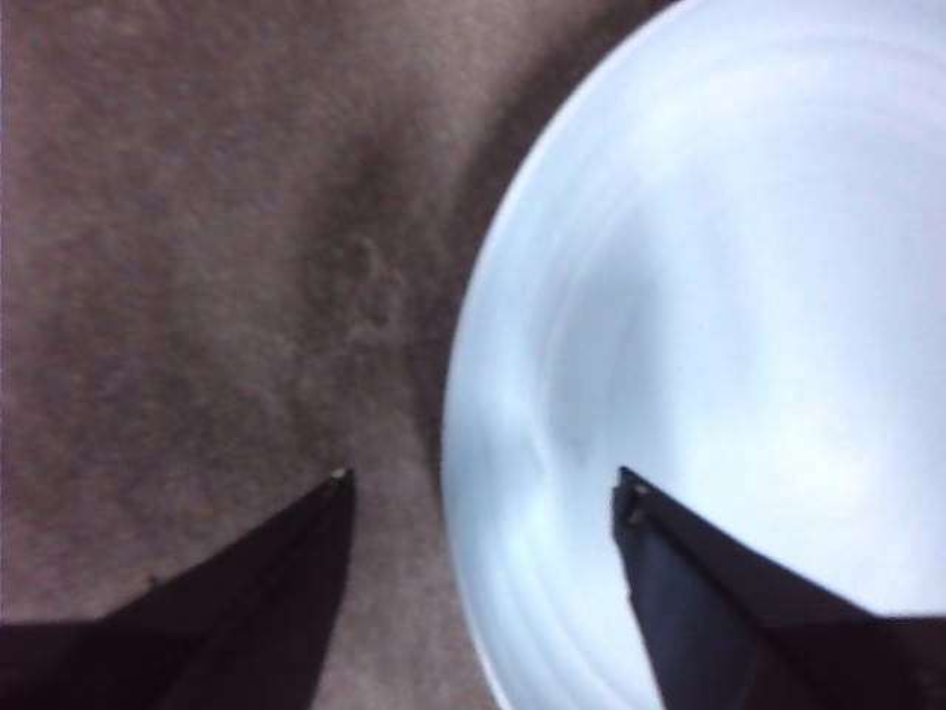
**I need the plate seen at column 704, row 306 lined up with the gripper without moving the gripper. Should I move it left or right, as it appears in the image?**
left

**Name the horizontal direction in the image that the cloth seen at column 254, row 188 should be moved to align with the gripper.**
right

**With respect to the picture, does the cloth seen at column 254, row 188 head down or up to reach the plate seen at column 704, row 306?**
down

